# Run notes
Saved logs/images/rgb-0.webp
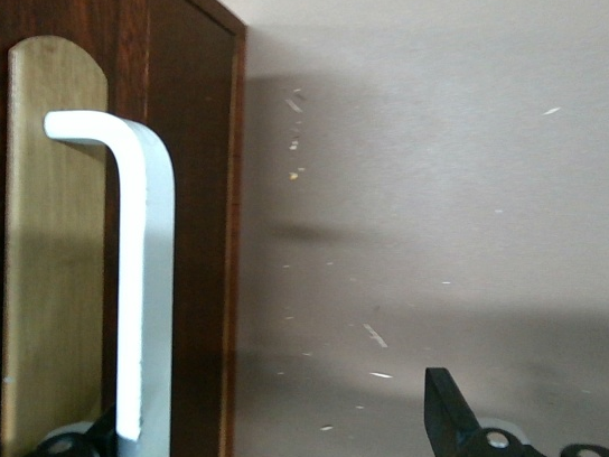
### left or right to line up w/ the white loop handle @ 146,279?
left

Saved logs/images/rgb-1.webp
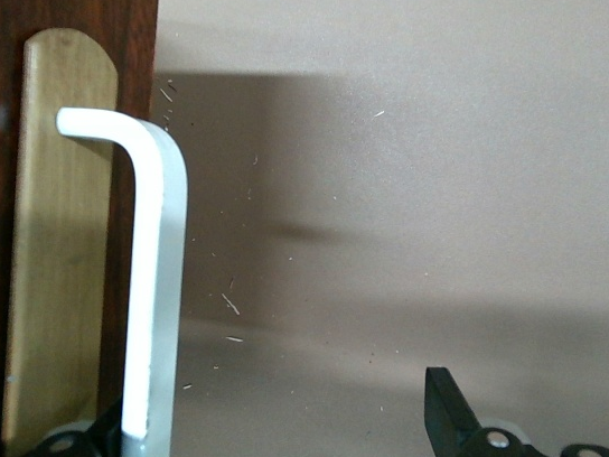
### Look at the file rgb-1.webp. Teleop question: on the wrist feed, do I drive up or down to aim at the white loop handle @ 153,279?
up

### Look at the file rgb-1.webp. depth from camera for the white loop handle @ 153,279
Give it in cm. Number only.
10.7

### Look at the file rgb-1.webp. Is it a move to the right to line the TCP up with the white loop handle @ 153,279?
No.

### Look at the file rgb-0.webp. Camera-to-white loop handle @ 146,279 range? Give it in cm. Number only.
11.0

